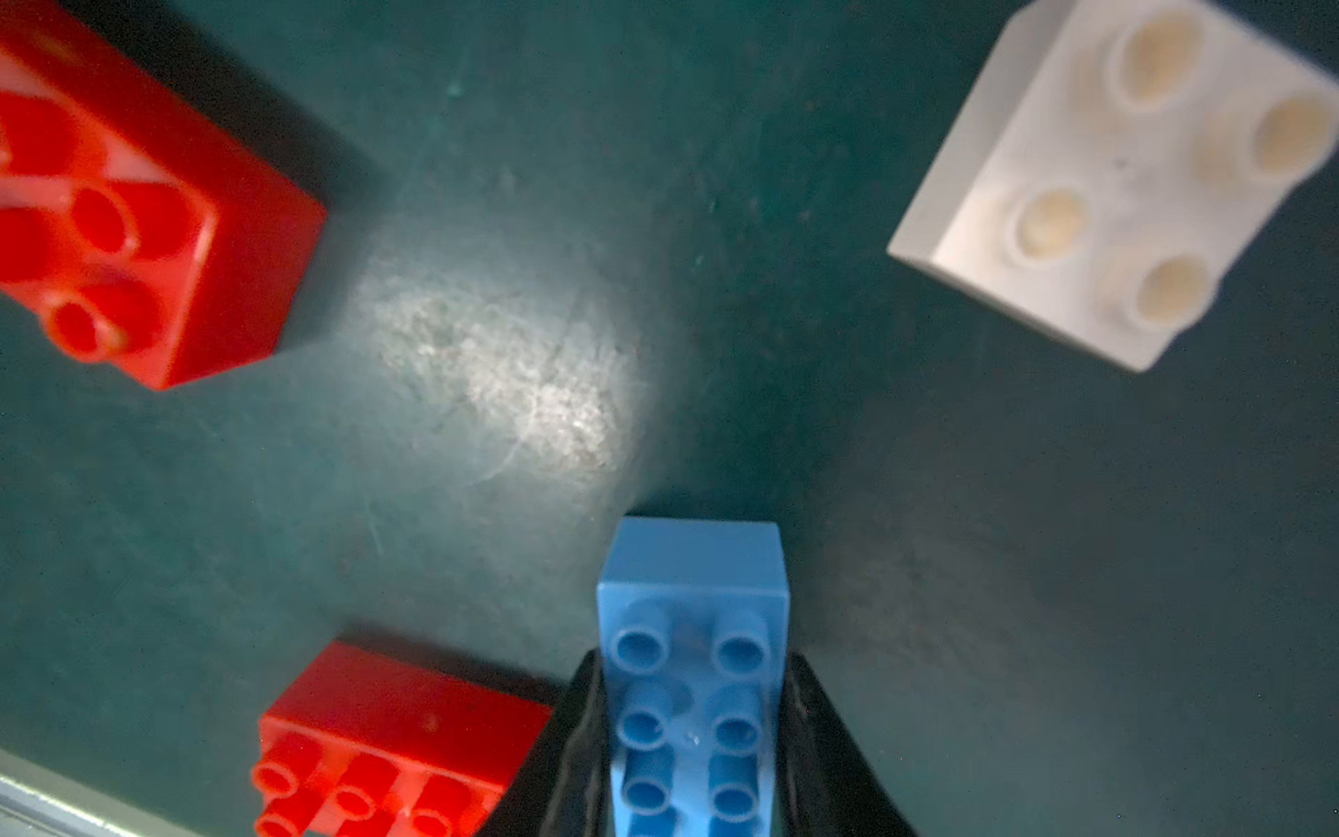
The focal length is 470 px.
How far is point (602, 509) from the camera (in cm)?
10.1
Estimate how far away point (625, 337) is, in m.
0.089
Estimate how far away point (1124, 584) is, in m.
0.098
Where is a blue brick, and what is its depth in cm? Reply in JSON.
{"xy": [694, 591], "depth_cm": 7.7}
